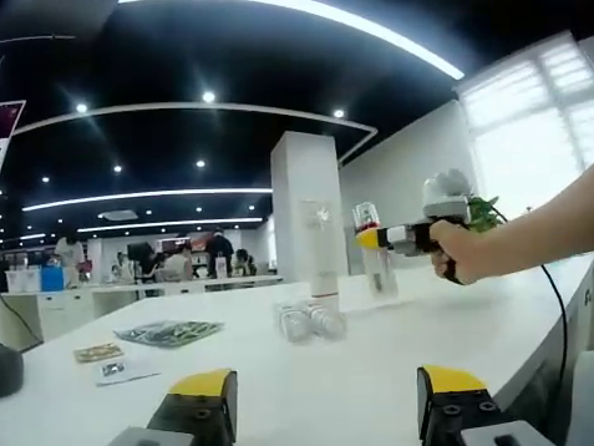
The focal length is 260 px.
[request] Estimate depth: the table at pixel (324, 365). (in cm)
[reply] 18.5
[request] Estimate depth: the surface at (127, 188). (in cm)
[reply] 418.8
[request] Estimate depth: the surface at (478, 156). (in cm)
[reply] 207.4
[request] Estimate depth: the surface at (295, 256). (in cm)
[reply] 283.0
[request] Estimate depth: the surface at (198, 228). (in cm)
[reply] 527.8
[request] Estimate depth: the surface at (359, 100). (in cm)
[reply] 271.0
